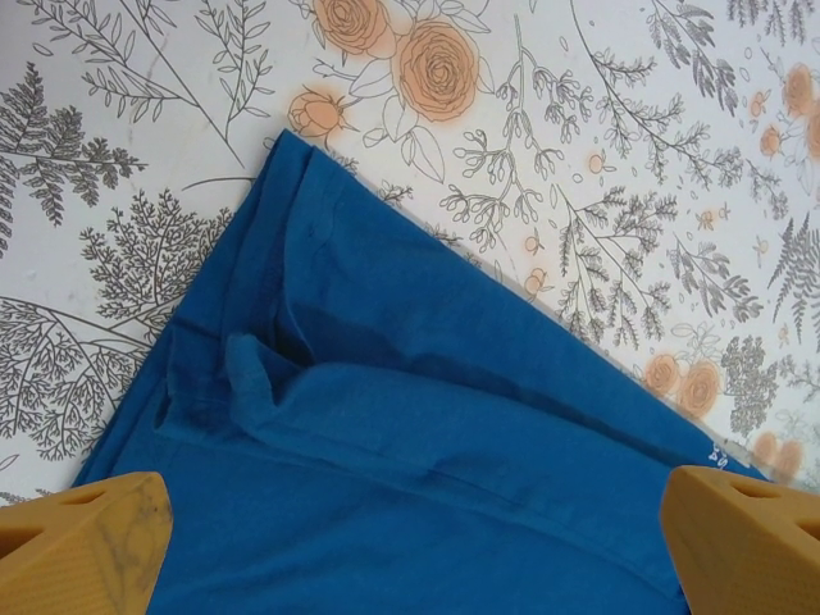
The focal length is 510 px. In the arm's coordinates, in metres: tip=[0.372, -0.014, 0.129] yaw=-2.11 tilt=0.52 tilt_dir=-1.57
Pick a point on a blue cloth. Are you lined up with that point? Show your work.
Blue cloth: pixel (377, 436)
Where the gripper would land: (287, 357)
Offset right in the image ≈ 0.034 m
Offset up in the image ≈ -0.038 m
Image right, in the arm's axes = (cos(yaw), sin(yaw)) = (cos(-2.11), sin(-2.11)) = (-0.513, -0.858)
Image up, in the arm's axes = (-sin(yaw), cos(yaw)) = (0.858, -0.513)
Move = offset right · image right + offset up · image up = 0.034 · (-0.513, -0.858) + (-0.038) · (0.858, -0.513) = (-0.050, -0.010) m
New position = tip + move = (0.372, -0.014) + (-0.050, -0.010) = (0.322, -0.024) m
Length of the move = √((-0.050)² + (-0.010)²) = 0.051 m
Lined up (within 0.02 m)? 0.051 ≥ 0.02, so no
